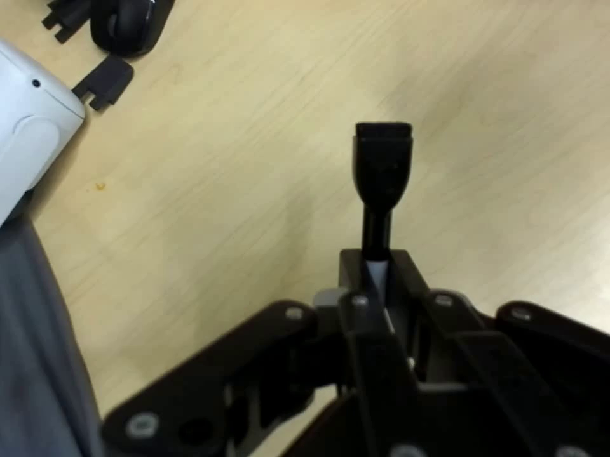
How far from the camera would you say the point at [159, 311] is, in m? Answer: 0.355m
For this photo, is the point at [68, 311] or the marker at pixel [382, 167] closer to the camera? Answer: the marker at pixel [382, 167]
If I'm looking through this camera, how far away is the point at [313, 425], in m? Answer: 0.087m
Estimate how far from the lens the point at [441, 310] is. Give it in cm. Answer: 12.5cm
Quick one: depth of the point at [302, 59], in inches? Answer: 14.9in
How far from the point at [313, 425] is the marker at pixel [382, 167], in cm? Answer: 9.3cm
